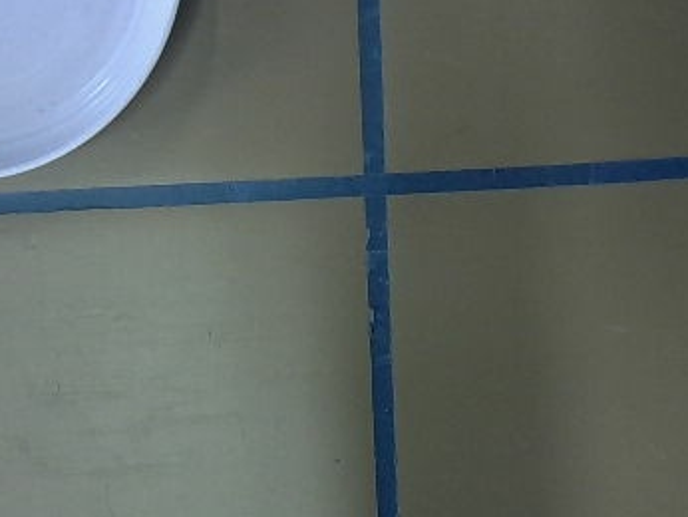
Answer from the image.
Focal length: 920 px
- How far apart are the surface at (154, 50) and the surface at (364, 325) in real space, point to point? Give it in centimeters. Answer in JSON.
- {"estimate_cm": 15.4}
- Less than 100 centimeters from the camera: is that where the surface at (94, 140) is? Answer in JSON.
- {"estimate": true}
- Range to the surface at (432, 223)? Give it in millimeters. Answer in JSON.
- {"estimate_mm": 421}
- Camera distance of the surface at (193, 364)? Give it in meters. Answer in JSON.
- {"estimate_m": 0.428}
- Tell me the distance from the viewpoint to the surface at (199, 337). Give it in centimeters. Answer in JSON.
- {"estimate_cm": 42.6}
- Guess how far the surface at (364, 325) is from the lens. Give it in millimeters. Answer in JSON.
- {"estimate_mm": 427}
